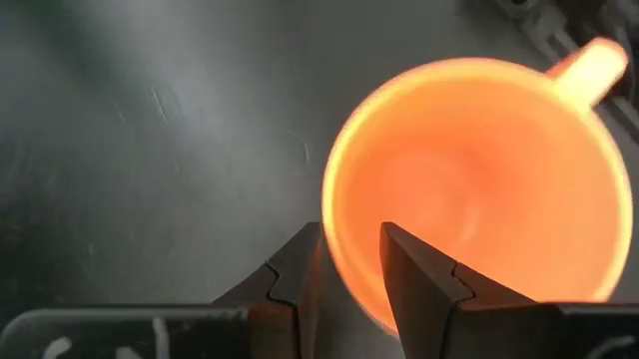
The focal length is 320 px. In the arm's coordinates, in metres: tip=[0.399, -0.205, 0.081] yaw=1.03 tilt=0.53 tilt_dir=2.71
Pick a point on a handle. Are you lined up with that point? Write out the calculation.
Handle: at (586, 74)
Spot straight below the gripper: (348, 240)
Gap right in the picture ≈ 0.079 m
Gap up in the picture ≈ 0.055 m
Picture right, in the arm's axes = (cos(yaw), sin(yaw)) = (cos(1.03), sin(1.03)) = (0.515, 0.857)
Picture up, in the arm's axes = (-sin(yaw), cos(yaw)) = (-0.857, 0.515)
Move = gap right × picture right + gap up × picture up = 0.079 × (0.515, 0.857) + 0.055 × (-0.857, 0.515) = (-0.006, 0.096) m
New position = tip + move = (0.399, -0.205) + (-0.006, 0.096) = (0.393, -0.109) m
Length of the move = √((-0.006)² + 0.096²) = 0.096 m
Lined up (within 0.02 m)? 0.096 ≥ 0.02, so no
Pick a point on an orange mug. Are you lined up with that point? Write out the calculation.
Orange mug: at (475, 160)
Spot straight below the gripper: (348, 240)
Gap right in the picture ≈ 0.062 m
Gap up in the picture ≈ 0.038 m
Picture right, in the arm's axes = (cos(yaw), sin(yaw)) = (cos(1.03), sin(1.03)) = (0.515, 0.857)
Picture up, in the arm's axes = (-sin(yaw), cos(yaw)) = (-0.857, 0.515)
Move = gap right × picture right + gap up × picture up = 0.062 × (0.515, 0.857) + 0.038 × (-0.857, 0.515) = (-0.001, 0.073) m
New position = tip + move = (0.399, -0.205) + (-0.001, 0.073) = (0.398, -0.132) m
Length of the move = √((-0.001)² + 0.073²) = 0.073 m
Lined up (within 0.02 m)? 0.073 ≥ 0.02, so no
